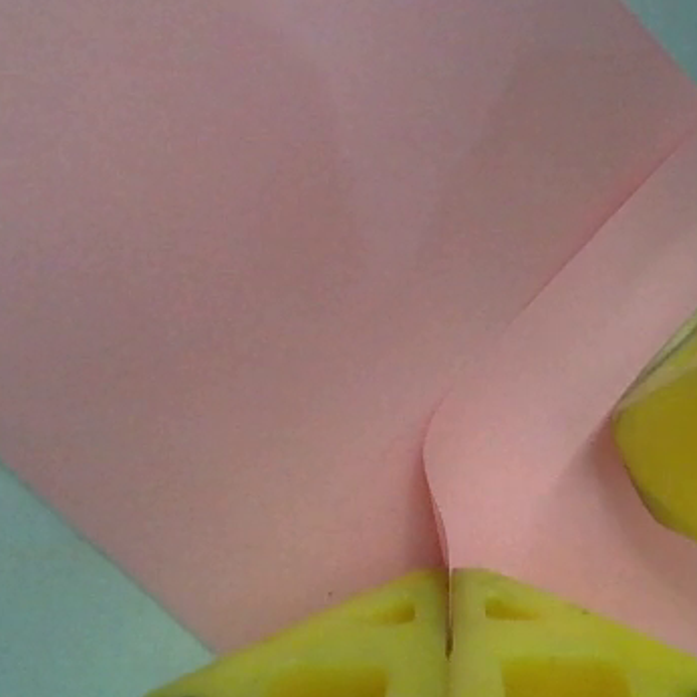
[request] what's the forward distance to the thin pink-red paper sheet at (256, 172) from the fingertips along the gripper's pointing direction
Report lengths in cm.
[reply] 2.2 centimetres.
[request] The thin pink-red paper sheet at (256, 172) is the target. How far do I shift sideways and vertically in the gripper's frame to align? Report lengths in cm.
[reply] Left 2.3 centimetres, up 4.7 centimetres.
